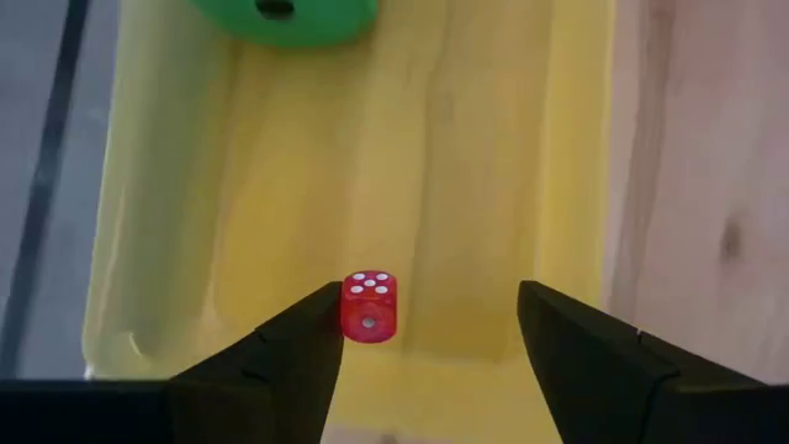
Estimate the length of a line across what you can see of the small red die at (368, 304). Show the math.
Real size ~ 1.8 cm
Edges: (368, 271), (368, 343)
Apparent size = 343 - 271 = 72 px
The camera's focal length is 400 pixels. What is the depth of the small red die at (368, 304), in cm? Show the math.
Distance from the camera = focal length * real size / apparent size = 400 * 1.8 / 72 = 10.0 cm
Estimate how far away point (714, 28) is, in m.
0.186
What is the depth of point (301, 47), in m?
0.215
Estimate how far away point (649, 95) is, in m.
0.189
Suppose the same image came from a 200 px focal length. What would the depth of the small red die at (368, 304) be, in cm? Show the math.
Distance from the camera = focal length * real size / apparent size = 200 * 1.8 / 72 = 5.0 cm
